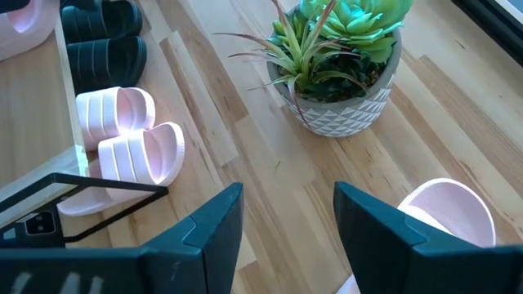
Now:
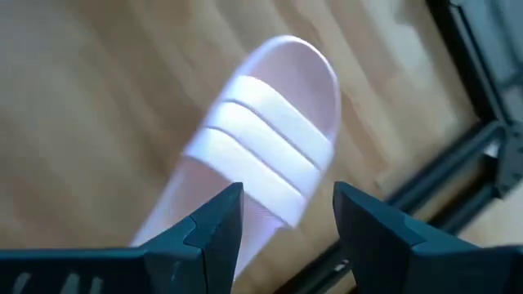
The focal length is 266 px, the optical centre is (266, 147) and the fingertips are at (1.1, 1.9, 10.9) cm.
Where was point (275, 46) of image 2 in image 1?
[430, 185]
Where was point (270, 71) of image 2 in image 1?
[427, 202]
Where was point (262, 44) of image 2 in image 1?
[422, 184]
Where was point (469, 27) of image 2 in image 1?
out of view
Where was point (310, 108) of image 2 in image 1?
[467, 227]
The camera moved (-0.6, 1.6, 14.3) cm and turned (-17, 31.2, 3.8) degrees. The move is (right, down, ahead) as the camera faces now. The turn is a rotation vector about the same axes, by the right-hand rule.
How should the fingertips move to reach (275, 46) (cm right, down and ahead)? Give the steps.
Match in image 1: (430, 185)
Lens distortion: small
Without the rotation = (430, 185) rotated by (17, -31.2, -3.8) degrees = (267, 99)
Parallax in y = 99 - 46 = 53 px
Pixels from centre = 99 - 147 = -48 px
Depth = (focal length * move down - pixels from centre * move ahead) / parallax = (266 * 1.6 - (-48) * 14.3) / 53 = (425.6 - (-686.4)) / 53 = 1112 / 53 = 21.0 cm
Right of the camera = (x - centre x) * depth / focal length = (275 - 266) * 21.0 / 266 = 0.7 cm
Down from the camera = (y - centre y) * depth / focal length = (46 - 147) * 21.0 / 266 = -8.0 cm
Offset = (right, down, depth) - fingertips = (0.7, -8.0, 21.0) - (1.1, 1.9, 10.9) = (-0.4, -9.9, 10.1) cm
Between the fingers? no
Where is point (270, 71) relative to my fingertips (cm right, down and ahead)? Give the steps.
Match in image 1: (427, 202)
Lens distortion: small
Without the rotation = (427, 202) rotated by (17, -31.2, -3.8) degrees = (265, 114)
Parallax in y = 114 - 71 = 43 px
Pixels from centre = 114 - 147 = -33 px
Depth = (focal length * move down - pixels from centre * move ahead) / parallax = (266 * 1.6 - (-33) * 14.3) / 43 = (425.6 - (-471.9)) / 43 = 897.5 / 43 = 20.9 cm
Right of the camera = (x - centre x) * depth / focal length = (270 - 266) * 20.9 / 266 = 0.3 cm
Down from the camera = (y - centre y) * depth / focal length = (71 - 147) * 20.9 / 266 = -6.0 cm
Offset = (right, down, depth) - fingertips = (0.3, -6.0, 20.9) - (1.1, 1.9, 10.9) = (-0.8, -7.9, 10.0) cm
Between the fingers? no
